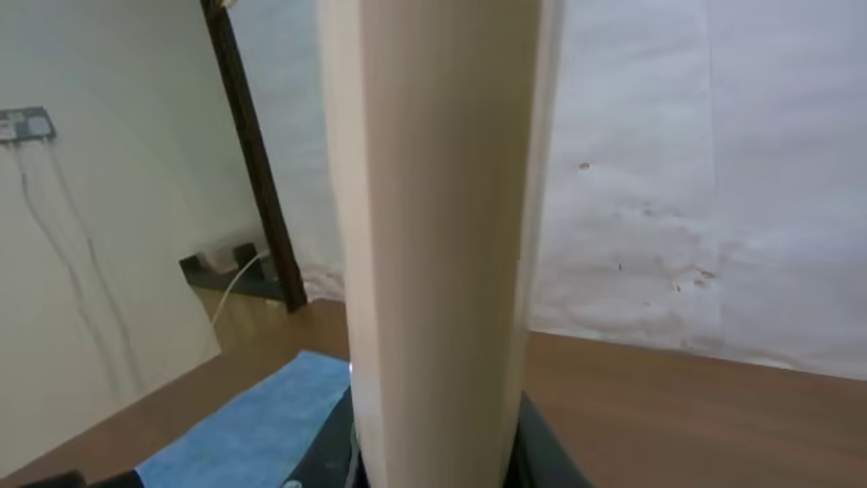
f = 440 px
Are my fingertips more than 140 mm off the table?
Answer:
Yes
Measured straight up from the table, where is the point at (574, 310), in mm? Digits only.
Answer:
40
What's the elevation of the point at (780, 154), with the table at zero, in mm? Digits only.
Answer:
236
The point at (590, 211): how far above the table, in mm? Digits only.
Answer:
184
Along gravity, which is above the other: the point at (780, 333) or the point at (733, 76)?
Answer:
point at (733, 76)
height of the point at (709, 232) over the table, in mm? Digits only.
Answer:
156
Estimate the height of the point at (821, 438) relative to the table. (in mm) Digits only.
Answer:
0
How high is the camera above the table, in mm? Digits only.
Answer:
364
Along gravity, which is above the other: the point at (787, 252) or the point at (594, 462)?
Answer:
point at (787, 252)
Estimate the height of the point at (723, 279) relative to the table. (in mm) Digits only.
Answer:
100
